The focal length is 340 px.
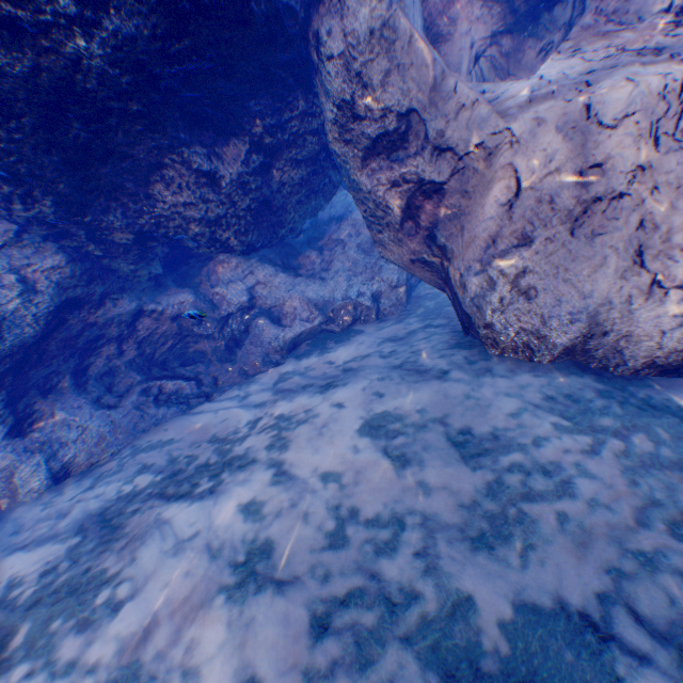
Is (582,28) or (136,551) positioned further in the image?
(582,28)

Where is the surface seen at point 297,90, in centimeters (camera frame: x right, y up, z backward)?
(-58, 331, -450)

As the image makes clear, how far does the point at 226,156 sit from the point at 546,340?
4587mm

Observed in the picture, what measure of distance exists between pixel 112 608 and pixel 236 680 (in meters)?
1.10

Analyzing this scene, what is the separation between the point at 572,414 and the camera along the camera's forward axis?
321cm

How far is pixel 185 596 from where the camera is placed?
229 centimetres

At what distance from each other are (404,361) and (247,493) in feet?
7.88

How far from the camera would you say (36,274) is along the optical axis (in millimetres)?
4453

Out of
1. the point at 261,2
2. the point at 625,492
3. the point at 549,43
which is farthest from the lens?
the point at 549,43

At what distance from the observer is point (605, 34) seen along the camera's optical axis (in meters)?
3.76

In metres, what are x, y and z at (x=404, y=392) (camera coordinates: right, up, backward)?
(0.69, -0.55, -3.69)

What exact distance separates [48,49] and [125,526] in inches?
162

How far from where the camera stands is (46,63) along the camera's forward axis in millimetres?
2869

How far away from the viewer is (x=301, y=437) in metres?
3.48

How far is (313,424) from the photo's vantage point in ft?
11.9

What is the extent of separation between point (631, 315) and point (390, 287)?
12.3 feet

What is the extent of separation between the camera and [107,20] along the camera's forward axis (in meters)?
2.78

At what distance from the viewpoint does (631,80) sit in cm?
312

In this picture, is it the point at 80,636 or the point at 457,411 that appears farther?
the point at 457,411

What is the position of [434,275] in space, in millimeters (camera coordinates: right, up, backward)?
(1358, 954, -4965)

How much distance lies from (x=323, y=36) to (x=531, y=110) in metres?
2.44

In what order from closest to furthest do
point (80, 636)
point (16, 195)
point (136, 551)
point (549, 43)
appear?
point (80, 636) < point (136, 551) < point (16, 195) < point (549, 43)

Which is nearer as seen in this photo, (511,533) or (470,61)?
(511,533)
